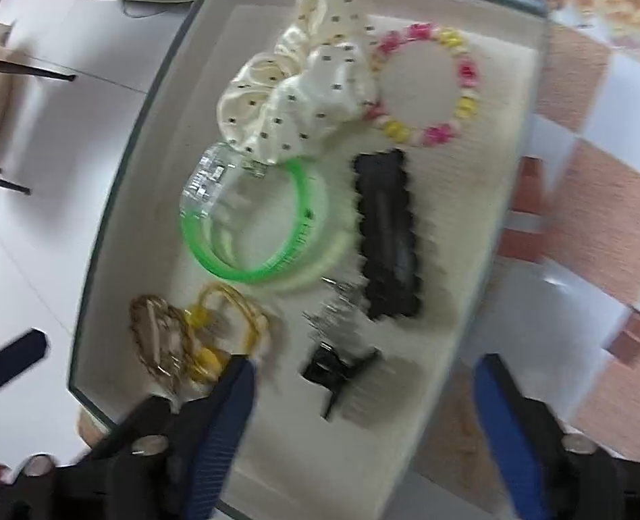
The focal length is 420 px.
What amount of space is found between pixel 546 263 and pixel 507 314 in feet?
0.102

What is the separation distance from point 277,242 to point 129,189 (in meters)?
0.106

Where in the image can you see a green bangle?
(253, 216)

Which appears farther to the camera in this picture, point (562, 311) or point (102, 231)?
point (102, 231)

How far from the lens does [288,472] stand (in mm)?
211

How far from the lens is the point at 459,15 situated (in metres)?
0.185

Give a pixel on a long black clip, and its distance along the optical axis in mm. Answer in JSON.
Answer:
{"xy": [388, 236], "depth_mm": 194}

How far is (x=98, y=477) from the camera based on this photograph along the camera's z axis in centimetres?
7.3

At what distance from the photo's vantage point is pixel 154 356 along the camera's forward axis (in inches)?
9.43

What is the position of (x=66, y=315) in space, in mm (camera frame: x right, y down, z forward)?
(-797, 171, 1120)

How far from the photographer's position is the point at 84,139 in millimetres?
1156

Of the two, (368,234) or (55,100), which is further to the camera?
(55,100)

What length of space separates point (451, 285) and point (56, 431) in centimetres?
147.6

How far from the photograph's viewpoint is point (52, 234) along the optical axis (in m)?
1.180

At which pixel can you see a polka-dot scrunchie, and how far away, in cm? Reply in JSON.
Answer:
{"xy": [300, 88], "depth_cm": 16.8}

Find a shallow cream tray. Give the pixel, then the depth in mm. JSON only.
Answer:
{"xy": [131, 175], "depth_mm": 238}

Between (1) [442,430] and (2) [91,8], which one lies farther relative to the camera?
(2) [91,8]

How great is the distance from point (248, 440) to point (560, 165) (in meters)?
0.223

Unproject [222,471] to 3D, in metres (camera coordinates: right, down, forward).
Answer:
(-0.024, 0.049, 0.086)

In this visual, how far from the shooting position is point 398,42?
20.5cm

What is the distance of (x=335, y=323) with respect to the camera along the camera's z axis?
207mm
